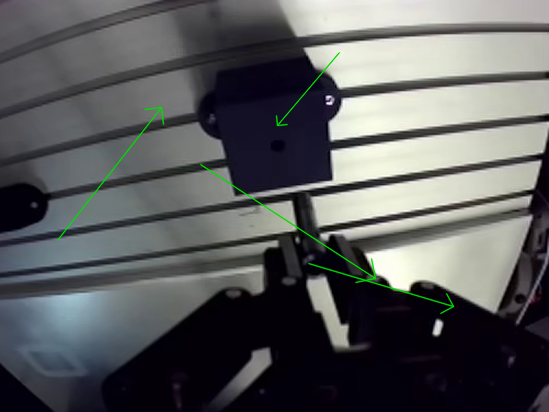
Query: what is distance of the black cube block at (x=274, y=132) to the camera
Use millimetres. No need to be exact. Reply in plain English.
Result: 283 mm from the camera.
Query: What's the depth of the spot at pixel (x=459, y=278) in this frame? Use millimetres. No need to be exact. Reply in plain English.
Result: Close to 499 mm.
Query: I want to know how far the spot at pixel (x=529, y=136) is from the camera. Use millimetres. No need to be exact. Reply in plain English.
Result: The depth is 387 mm.
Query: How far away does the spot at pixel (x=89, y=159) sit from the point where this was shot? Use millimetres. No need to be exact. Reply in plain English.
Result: Looks like 360 mm.
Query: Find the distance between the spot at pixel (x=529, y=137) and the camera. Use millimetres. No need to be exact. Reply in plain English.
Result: That's 387 mm.
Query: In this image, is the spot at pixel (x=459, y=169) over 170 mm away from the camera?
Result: Yes
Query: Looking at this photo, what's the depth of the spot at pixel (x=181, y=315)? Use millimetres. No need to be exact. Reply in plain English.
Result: 495 mm.
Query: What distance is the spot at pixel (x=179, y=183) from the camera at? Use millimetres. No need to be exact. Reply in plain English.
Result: 387 mm from the camera.
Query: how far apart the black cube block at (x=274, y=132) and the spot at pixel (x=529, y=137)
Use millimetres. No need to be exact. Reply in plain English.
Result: I get 295 mm.
